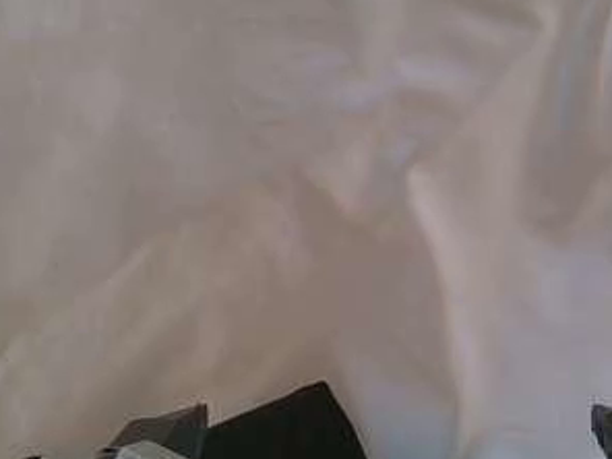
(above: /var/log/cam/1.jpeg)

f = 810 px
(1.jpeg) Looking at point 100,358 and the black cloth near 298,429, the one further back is point 100,358.
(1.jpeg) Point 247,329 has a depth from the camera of 34 cm.
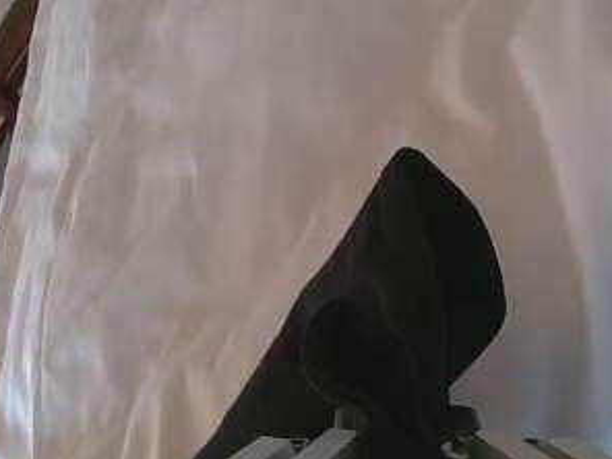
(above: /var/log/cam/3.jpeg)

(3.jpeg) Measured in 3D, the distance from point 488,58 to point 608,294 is 14 cm.
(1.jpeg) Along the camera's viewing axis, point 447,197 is 35 cm out.
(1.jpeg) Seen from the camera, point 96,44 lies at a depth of 47 cm.
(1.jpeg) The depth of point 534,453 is 27 cm.
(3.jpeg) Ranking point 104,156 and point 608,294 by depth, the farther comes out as point 104,156.
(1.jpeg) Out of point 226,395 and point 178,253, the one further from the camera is point 178,253.
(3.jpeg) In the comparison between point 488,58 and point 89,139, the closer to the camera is point 488,58.
